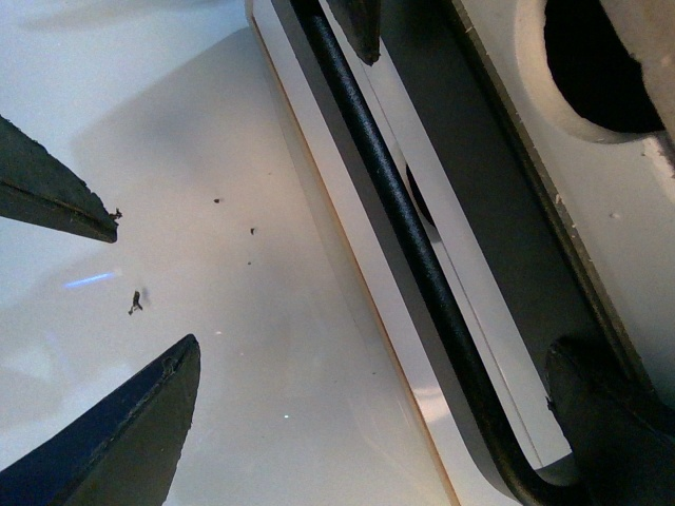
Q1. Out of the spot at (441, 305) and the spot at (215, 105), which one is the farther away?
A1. The spot at (215, 105)

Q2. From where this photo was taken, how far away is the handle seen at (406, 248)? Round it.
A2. 9 centimeters

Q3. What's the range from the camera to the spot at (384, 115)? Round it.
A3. 14 centimeters

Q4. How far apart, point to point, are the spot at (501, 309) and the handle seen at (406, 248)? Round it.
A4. 5 centimeters

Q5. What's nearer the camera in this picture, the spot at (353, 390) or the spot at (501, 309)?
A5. The spot at (501, 309)

